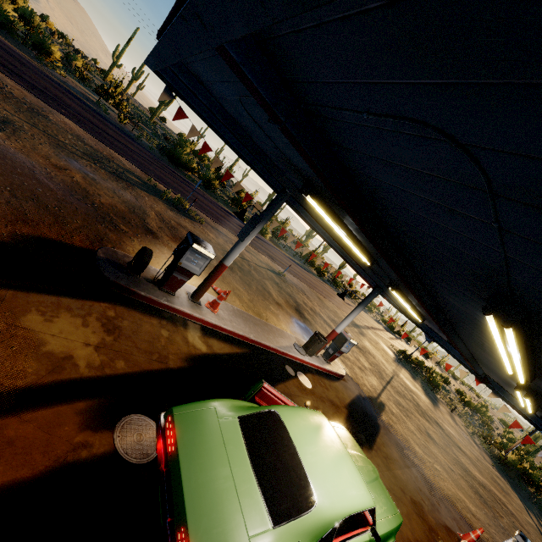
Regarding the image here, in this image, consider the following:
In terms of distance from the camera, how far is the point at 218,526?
2.55m

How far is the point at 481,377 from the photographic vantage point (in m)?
10.0

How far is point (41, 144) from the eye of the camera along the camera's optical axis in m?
8.68

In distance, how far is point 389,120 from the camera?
5.15 ft

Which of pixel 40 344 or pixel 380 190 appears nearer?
pixel 380 190

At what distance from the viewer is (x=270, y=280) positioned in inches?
648

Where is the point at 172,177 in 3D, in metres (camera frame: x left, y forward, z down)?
(7.13, 19.58, -6.76)

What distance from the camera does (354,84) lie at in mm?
1533

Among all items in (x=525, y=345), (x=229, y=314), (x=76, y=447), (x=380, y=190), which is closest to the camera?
(x=380, y=190)

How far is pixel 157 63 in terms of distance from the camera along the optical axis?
462 cm

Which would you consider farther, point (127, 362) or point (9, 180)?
point (9, 180)

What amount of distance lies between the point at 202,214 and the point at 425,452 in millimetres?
17221

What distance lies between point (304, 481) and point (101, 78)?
60.5 m

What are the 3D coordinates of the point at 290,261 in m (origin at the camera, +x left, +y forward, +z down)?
(-2.13, 30.34, -1.09)

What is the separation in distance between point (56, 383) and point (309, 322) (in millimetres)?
13353

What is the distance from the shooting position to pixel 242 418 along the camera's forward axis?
369 centimetres

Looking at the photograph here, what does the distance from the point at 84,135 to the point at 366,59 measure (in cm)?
1534

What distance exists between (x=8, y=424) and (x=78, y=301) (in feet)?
7.66

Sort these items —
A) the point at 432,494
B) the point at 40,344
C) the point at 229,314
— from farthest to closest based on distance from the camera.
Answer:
the point at 432,494 > the point at 229,314 > the point at 40,344

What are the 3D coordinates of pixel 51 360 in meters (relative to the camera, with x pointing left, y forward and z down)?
(2.99, 3.69, 1.22)

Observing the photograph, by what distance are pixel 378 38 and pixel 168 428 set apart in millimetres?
3937

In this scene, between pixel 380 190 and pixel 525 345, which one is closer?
pixel 380 190

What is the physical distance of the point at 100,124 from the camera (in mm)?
16375
